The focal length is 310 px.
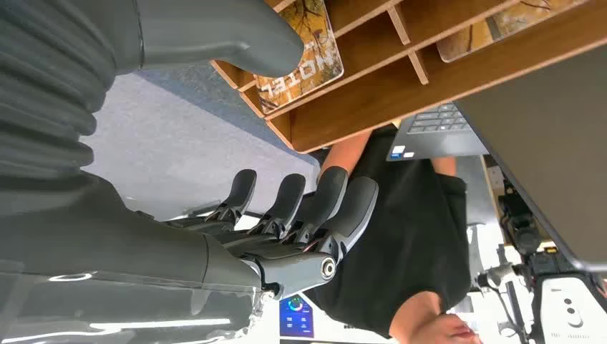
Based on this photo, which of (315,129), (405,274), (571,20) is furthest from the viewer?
(405,274)

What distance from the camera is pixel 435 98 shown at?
158mm

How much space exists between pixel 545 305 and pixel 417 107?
1845 millimetres

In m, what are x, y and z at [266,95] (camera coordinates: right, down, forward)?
(-0.019, -0.044, 0.167)

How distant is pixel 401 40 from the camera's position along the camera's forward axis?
151mm

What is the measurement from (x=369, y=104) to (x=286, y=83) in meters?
0.053

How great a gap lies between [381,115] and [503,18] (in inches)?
2.81

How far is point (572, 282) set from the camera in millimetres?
1462

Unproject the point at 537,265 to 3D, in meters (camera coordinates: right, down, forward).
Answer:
(1.214, 0.461, 1.572)

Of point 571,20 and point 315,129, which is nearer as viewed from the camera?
point 571,20

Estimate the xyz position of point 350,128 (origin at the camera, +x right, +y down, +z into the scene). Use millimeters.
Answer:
(29, -29, 186)

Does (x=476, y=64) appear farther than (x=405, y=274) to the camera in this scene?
No

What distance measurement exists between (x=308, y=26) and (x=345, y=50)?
0.028 meters

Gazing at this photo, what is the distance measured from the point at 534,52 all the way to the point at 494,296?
194.9cm

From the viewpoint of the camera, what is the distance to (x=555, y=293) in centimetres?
147.6

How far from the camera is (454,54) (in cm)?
15.7

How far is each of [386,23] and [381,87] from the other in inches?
1.38

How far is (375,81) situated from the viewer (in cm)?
18.7

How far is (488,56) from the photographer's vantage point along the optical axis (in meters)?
0.149

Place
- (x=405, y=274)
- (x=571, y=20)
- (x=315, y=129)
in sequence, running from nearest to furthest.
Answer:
(x=571, y=20)
(x=315, y=129)
(x=405, y=274)

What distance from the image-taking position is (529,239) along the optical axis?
1647 millimetres

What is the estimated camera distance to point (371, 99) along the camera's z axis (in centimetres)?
18.4
